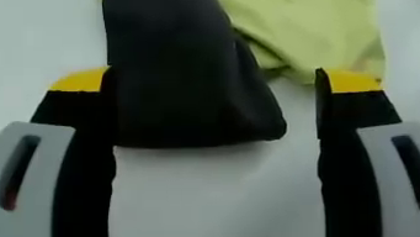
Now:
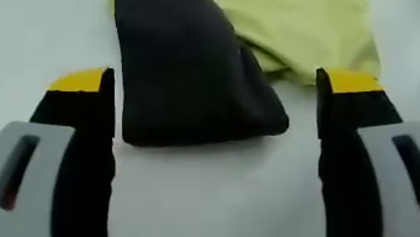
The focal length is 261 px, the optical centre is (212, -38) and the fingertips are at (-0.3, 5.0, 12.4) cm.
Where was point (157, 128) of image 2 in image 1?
[150, 126]
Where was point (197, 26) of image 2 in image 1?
[191, 15]
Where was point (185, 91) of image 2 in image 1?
[176, 88]
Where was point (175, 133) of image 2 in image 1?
[166, 134]
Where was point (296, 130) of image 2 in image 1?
[294, 131]
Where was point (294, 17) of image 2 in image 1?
[296, 10]
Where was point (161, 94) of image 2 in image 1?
[151, 90]
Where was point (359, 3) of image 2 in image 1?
out of view
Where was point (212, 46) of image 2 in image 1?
[206, 37]
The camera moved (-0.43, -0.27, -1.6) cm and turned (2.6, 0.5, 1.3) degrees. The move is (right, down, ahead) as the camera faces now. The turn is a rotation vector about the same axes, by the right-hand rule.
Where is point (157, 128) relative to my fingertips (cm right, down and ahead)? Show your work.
Same point in image 1: (150, 126)
Lens distortion: large, but it mostly cancels out here
Without the rotation = (150, 126) rotated by (-2.6, -0.5, -1.3) degrees = (150, 145)
Disparity in y = 145 - 128 = 17 px
Pixels from centre = 145 - (-38) = 183 px
Depth = (focal length * move down - pixels from centre * move ahead) / disparity = (261 * (-0.27) - 183 * (-1.6)) / 17 = (-70.47 - (-292.8)) / 17 = 222.33 / 17 = 13.1 cm
Right of the camera: about -3.3 cm
Down from the camera: about 10.0 cm
From the fingertips = (right, down, depth) - fingertips = (-3.3, 10.0, 13.1) - (-0.3, 5.0, 12.4) = (-3.0, 5.0, 0.7) cm
Would the fingertips close on that exact spot? no
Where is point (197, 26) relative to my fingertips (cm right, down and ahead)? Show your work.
Same point in image 1: (191, 15)
Lens distortion: small
Without the rotation = (191, 15) rotated by (-2.6, -0.5, -1.3) degrees = (190, 28)
Disparity in x = 190 - 197 = -7 px, too small to triangulate
Depth by eye: about 18.8 cm
Right of the camera = (x - centre x) * depth / focal length = (197 - 212) * 18.8 / 261 = -1.1 cm
Down from the camera = (y - centre y) * depth / focal length = (26 - (-38)) * 18.8 / 261 = 4.6 cm
From the fingertips = (right, down, depth) - fingertips = (-1.1, 4.6, 18.8) - (-0.3, 5.0, 12.4) = (-0.8, -0.4, 6.4) cm
Would the fingertips close on that exact spot? no
